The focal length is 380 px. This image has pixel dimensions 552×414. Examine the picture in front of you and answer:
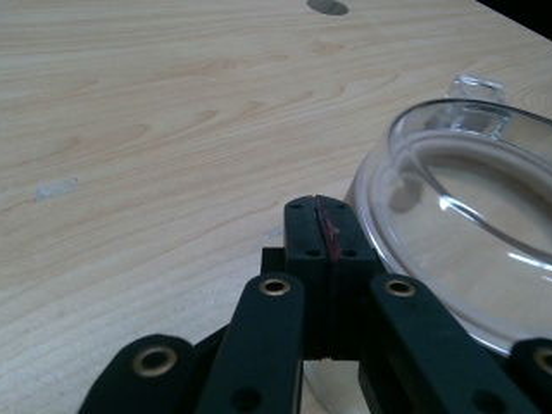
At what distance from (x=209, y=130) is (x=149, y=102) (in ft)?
0.169

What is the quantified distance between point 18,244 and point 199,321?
9.7 centimetres

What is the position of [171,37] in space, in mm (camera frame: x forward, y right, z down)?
(332, -93, -151)

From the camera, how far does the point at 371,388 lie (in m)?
0.073

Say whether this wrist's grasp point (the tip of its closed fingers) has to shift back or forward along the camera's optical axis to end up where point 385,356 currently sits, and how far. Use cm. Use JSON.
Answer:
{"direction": "back", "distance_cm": 4.6}

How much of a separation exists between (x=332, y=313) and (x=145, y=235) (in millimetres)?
139

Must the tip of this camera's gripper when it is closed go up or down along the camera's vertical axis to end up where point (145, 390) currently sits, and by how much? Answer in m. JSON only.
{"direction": "down", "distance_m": 0.018}

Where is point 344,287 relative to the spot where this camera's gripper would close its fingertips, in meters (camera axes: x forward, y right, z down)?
(-0.035, 0.004, 0.009)

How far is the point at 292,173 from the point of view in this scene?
239 millimetres

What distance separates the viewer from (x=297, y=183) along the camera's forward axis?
23.4 cm

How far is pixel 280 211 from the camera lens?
217 millimetres

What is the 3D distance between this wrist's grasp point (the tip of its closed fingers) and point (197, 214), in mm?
108

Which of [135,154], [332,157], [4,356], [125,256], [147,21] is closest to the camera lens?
[4,356]

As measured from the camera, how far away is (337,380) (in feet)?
0.522

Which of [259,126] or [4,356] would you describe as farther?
[259,126]

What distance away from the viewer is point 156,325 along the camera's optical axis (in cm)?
16.4

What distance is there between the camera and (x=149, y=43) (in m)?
0.319

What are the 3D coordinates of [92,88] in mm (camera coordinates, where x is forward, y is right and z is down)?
(267, -131, -84)

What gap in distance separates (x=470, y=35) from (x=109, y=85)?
403 millimetres

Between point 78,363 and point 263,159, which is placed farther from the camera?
point 263,159

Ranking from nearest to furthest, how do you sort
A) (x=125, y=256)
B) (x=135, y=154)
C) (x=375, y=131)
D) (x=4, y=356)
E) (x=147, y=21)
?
(x=4, y=356) → (x=125, y=256) → (x=135, y=154) → (x=375, y=131) → (x=147, y=21)

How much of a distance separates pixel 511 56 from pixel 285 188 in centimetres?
35.4

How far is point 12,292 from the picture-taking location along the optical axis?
16.5 centimetres

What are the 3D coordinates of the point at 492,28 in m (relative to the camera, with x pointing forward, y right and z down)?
(0.462, 0.270, -0.223)

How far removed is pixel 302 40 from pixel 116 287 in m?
0.293

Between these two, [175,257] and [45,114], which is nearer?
[175,257]

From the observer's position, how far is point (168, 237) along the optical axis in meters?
0.195
